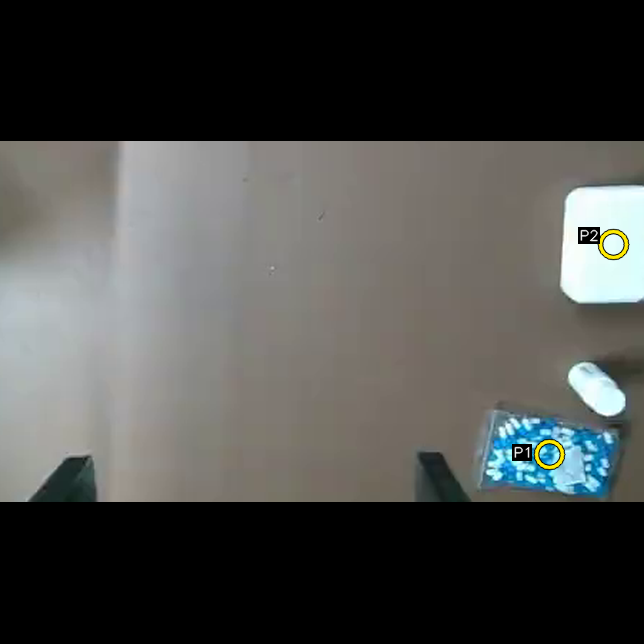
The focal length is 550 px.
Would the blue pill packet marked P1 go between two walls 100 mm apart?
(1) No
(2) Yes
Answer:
(2) Yes
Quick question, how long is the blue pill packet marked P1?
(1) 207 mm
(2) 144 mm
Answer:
(2) 144 mm
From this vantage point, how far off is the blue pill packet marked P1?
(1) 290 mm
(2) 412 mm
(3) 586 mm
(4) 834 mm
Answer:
(3) 586 mm
